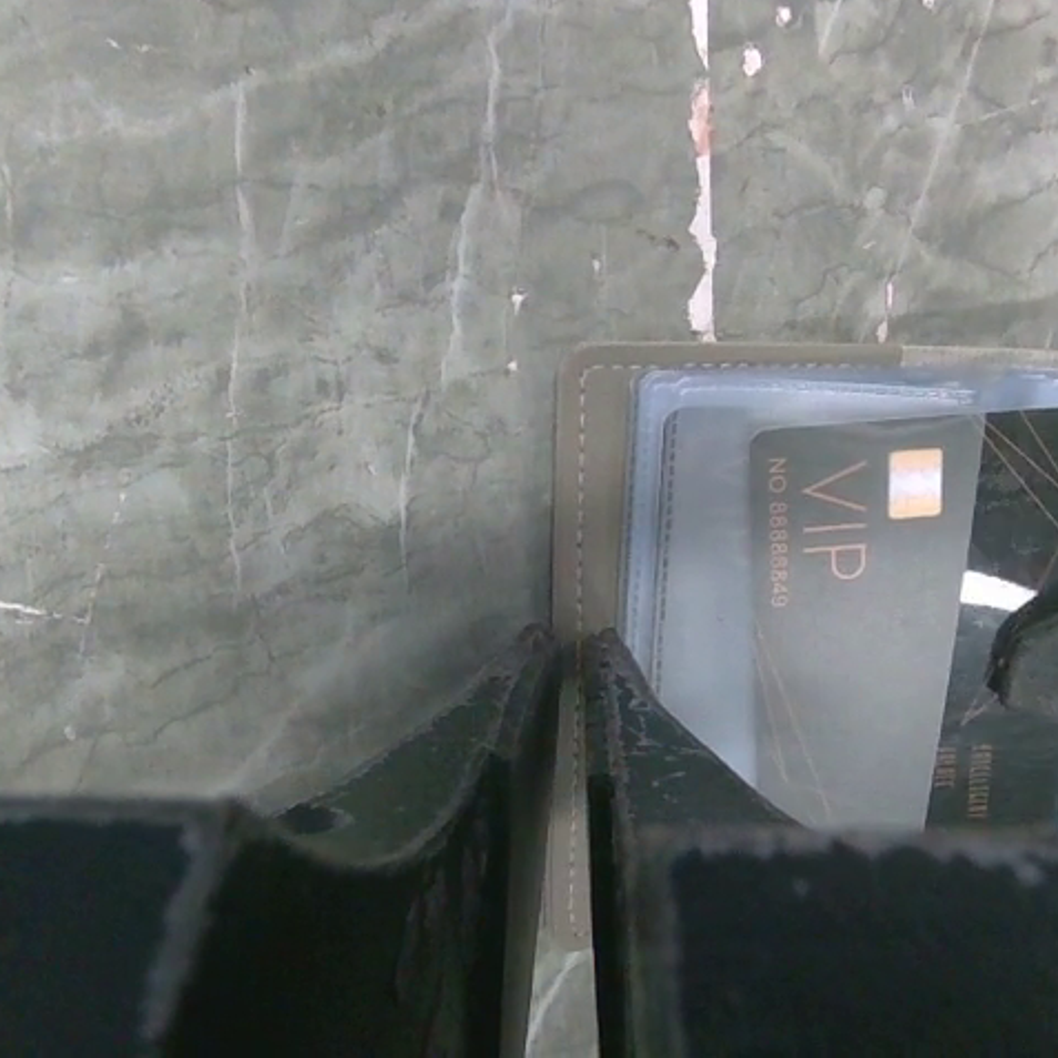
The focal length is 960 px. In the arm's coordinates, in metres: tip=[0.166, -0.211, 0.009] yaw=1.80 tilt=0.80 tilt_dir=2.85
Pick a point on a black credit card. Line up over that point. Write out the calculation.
Black credit card: pixel (912, 593)
Spot straight below the gripper: (554, 634)
Offset right in the image ≈ 0.057 m
Offset up in the image ≈ 0.005 m
Image right, in the arm's axes = (cos(yaw), sin(yaw)) = (cos(1.80), sin(1.80)) = (-0.227, 0.974)
Image up, in the arm's axes = (-sin(yaw), cos(yaw)) = (-0.974, -0.227)
Move = offset right × image right + offset up × image up = 0.057 × (-0.227, 0.974) + 0.005 × (-0.974, -0.227) = (-0.018, 0.054) m
Target = tip + move = (0.166, -0.211) + (-0.018, 0.054) = (0.148, -0.157) m
Length of the move = √((-0.018)² + 0.054²) = 0.057 m
Lined up before moving (within 0.02 m)? 0.057 ≥ 0.02, so no
